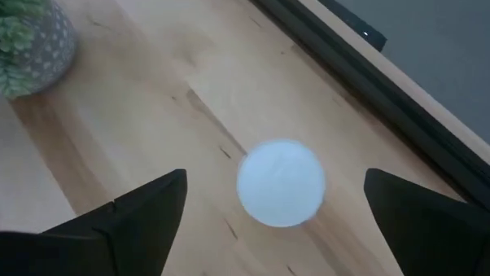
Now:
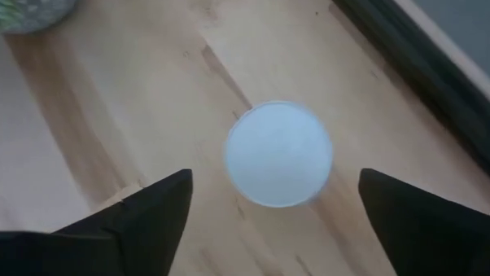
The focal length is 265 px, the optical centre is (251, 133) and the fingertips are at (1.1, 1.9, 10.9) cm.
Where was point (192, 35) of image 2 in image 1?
[177, 81]
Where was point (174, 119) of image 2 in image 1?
[167, 157]
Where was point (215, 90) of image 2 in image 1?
[201, 129]
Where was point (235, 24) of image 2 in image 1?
[214, 68]
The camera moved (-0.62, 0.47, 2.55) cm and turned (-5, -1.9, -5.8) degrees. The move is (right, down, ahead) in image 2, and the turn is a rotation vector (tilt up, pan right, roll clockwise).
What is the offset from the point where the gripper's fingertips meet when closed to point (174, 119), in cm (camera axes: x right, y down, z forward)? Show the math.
In image 1: (167, 157)
Lens distortion: small
Without the rotation = (167, 157) rotated by (5, 1.9, 5.8) degrees = (176, 126)
Disparity in y = 126 - 119 = 7 px, too small to triangulate
Estimated depth ≈ 18.9 cm
Right of the camera = (x - centre x) * depth / focal length = (174 - 251) * 18.9 / 265 = -5.5 cm
Down from the camera = (y - centre y) * depth / focal length = (119 - 133) * 18.9 / 265 = -1.0 cm
From the fingertips = (right, down, depth) - fingertips = (-5.5, -1.0, 18.9) - (1.1, 1.9, 10.9) = (-6.6, -2.9, 8.0) cm
Would the fingertips close on that exact spot? no
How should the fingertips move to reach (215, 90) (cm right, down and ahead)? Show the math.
In image 1: (201, 129)
Lens distortion: small, but there's too little parallax to triangulate reliably
Estimated depth ≈ 19.1 cm
Right of the camera = (x - centre x) * depth / focal length = (215 - 251) * 19.1 / 265 = -2.6 cm
Down from the camera = (y - centre y) * depth / focal length = (90 - 133) * 19.1 / 265 = -3.1 cm
From the fingertips = (right, down, depth) - fingertips = (-2.6, -3.1, 19.1) - (1.1, 1.9, 10.9) = (-3.7, -5.0, 8.2) cm
Would the fingertips close on that exact spot? no
